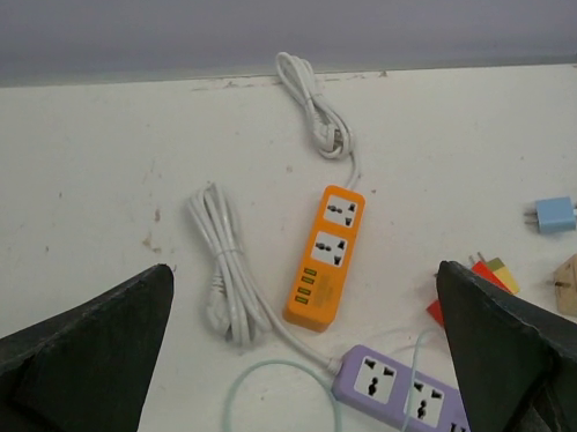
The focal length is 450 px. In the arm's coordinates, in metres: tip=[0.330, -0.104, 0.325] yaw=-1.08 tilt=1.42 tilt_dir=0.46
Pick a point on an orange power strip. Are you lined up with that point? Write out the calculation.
Orange power strip: at (312, 305)
Spot straight below the gripper: (251, 408)
Gap right in the image ~ 0.049 m
Gap up in the image ~ 0.089 m
Image right, in the arm's axes = (cos(yaw), sin(yaw)) = (cos(-1.08), sin(-1.08)) = (0.471, -0.882)
Image up, in the arm's axes = (-sin(yaw), cos(yaw)) = (0.882, 0.471)
Move = gap right * image right + gap up * image up = 0.049 * (0.471, -0.882) + 0.089 * (0.882, 0.471) = (0.102, -0.001) m
Goal = tip + move = (0.330, -0.104) + (0.102, -0.001) = (0.432, -0.105) m
Length of the move = sqrt(0.102**2 + (-0.001)**2) = 0.102 m
Lined up (within 0.02 m)? 0.102 >= 0.02, so no
